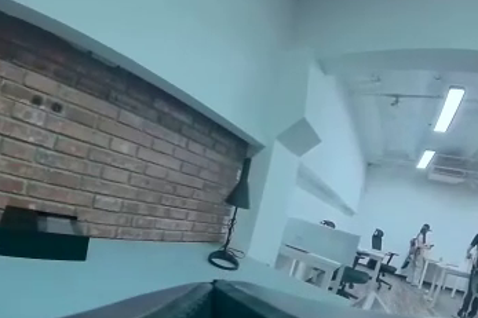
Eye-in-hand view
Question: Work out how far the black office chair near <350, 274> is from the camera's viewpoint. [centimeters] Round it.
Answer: About 222 cm

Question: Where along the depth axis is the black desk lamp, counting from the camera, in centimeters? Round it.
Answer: About 90 cm

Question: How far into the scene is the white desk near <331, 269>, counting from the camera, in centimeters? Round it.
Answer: About 133 cm

